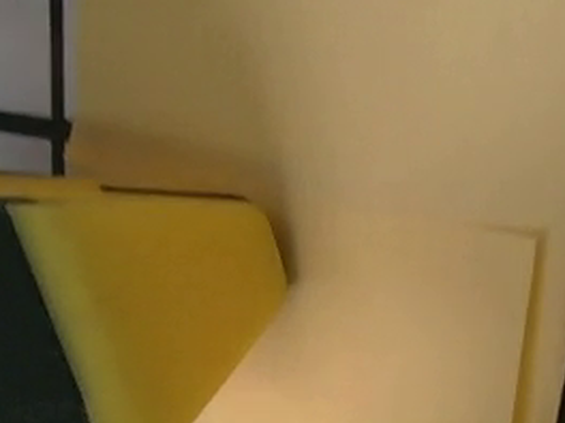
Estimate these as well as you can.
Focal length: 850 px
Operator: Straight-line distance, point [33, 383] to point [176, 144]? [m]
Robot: 0.055 meters.
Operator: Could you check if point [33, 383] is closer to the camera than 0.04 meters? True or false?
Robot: False.
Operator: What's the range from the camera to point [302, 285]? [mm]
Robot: 123 millimeters.
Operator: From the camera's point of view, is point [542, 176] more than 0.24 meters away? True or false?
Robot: False.
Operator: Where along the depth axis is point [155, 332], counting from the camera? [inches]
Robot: 3.9 inches.
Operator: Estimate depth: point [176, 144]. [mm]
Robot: 137 millimeters.
